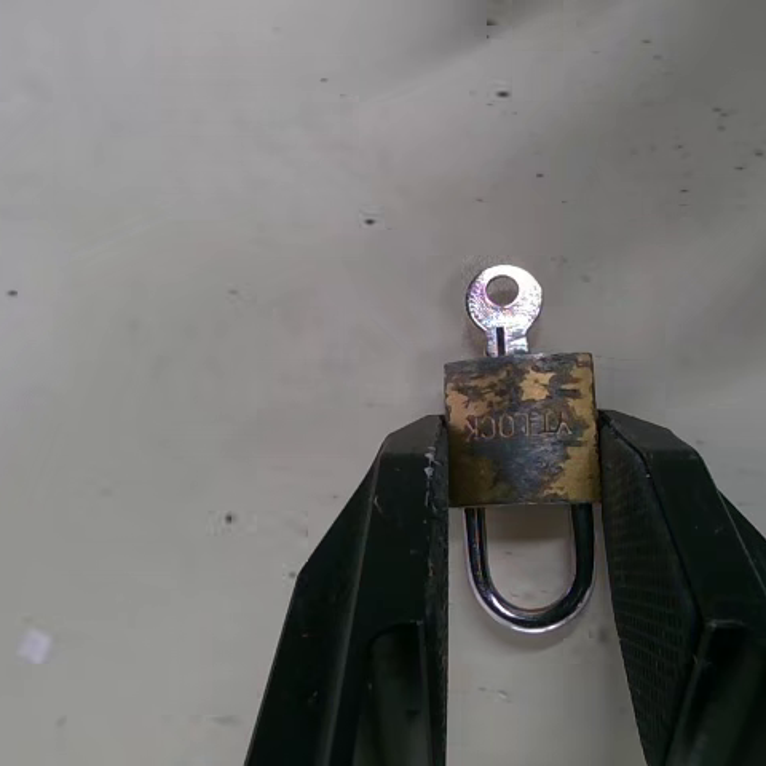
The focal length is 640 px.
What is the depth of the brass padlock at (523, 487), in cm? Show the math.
Physical size ≈ 5.8 cm
Opposite edges: (516, 266), (529, 631)
Size in pixels = √((529 - 516)² + (631 - 266)²) = 365 px
Distance from the camera = focal length × physical size / size in pixels = 640 × 5.8 / 365 = 10.2 cm
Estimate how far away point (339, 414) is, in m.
0.107
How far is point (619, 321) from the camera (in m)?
0.104
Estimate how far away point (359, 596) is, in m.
0.063
